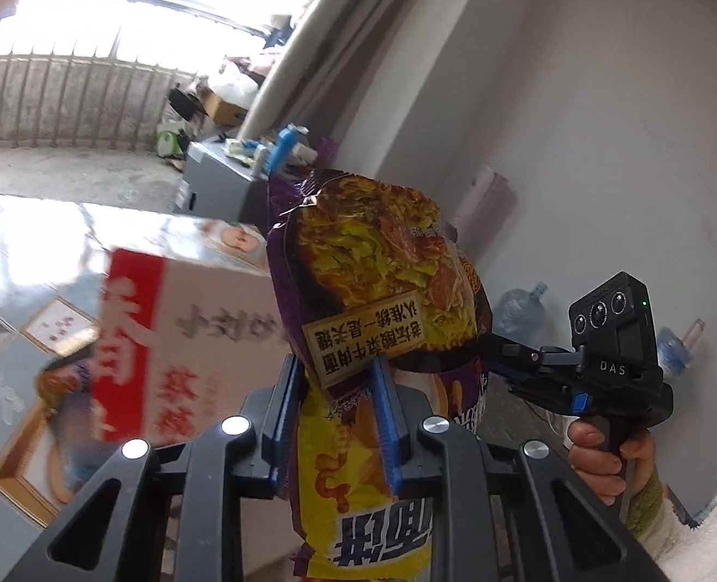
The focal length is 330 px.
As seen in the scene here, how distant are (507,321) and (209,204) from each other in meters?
1.389

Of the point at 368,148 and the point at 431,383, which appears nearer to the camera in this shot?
the point at 431,383

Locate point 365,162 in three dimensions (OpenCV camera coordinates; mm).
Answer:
(37, -590, 1456)

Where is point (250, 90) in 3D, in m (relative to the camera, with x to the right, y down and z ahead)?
(-0.496, -0.944, 1.304)

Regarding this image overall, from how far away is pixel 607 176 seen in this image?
4.155 ft

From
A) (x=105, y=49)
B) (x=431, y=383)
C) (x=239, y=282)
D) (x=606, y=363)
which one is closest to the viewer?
(x=431, y=383)

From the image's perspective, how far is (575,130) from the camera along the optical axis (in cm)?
131.7

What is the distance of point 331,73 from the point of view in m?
1.298

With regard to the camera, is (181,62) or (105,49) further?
(181,62)

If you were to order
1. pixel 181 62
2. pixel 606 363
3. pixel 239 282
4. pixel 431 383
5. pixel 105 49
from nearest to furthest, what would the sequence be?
1. pixel 431 383
2. pixel 239 282
3. pixel 606 363
4. pixel 105 49
5. pixel 181 62

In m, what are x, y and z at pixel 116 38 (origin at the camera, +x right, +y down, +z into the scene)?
(-1.422, -1.515, 1.149)

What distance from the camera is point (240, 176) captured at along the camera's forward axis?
99.8cm

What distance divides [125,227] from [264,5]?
7.087 ft

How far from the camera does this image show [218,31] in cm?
156.7

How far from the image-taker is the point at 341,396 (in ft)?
0.360

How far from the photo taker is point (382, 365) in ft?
0.363

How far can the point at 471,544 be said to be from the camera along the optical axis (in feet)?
0.144

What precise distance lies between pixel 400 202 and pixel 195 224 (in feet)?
1.464

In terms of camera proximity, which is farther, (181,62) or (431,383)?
(181,62)

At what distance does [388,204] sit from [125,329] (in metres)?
0.141

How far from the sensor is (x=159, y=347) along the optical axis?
0.143m

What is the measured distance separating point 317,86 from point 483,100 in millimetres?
943

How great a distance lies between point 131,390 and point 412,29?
1.667 m
